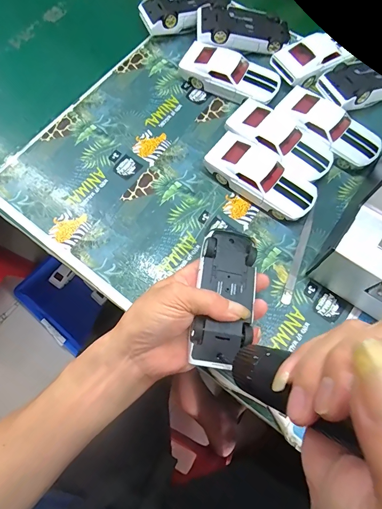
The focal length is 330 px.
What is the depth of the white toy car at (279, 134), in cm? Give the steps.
Edges: (237, 109), (329, 170)
True span ≈ 13.1 cm
Span in pixels = √((329 − 237)² + (170 − 109)²) = 110 px
Distance = focal length × true span / span in pixels = 330 × 13.1 / 110 = 39.3 cm
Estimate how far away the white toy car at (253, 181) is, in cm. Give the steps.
Edges: (213, 146), (312, 208)
True span ≈ 13.3 cm
Span in pixels = √((312 − 213)² + (208 − 146)²) = 117 px
Distance = focal length × true span / span in pixels = 330 × 13.3 / 117 = 37.5 cm
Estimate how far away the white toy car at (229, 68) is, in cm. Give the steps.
Edges: (182, 58), (277, 93)
True span ≈ 13.0 cm
Span in pixels = √((277 − 182)² + (93 − 58)²) = 101 px
Distance = focal length × true span / span in pixels = 330 × 13.0 / 101 = 42.5 cm
